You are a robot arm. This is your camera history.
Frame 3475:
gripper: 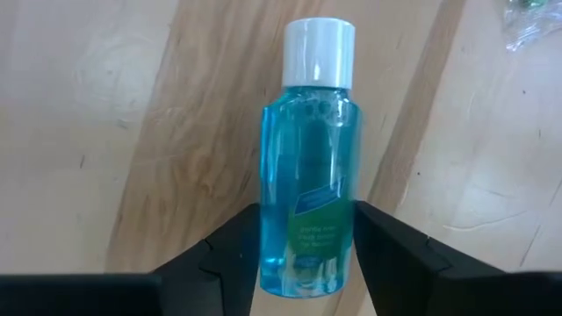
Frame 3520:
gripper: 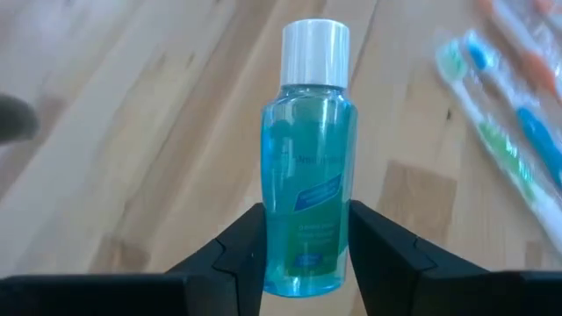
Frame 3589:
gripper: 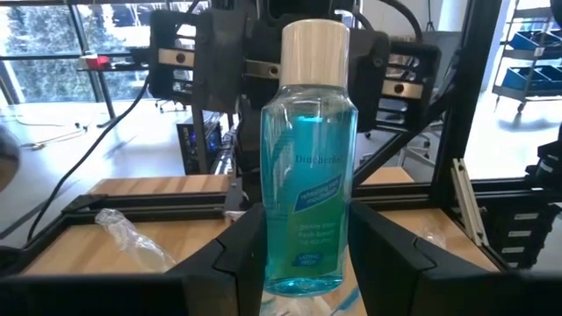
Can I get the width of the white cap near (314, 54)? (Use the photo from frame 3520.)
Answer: ~2.1 centimetres
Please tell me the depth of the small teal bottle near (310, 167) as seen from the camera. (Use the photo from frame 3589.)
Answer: ~8.8 centimetres
